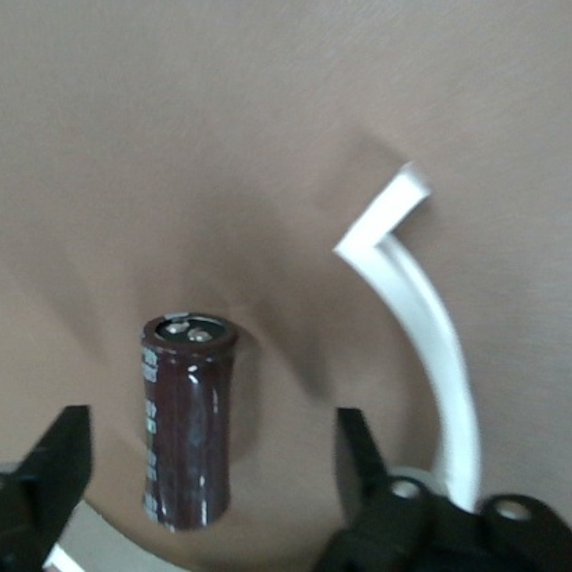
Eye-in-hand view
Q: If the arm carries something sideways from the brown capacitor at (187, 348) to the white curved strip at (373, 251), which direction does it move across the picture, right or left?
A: right
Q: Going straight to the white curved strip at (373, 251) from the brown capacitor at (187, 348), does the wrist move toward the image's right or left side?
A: right
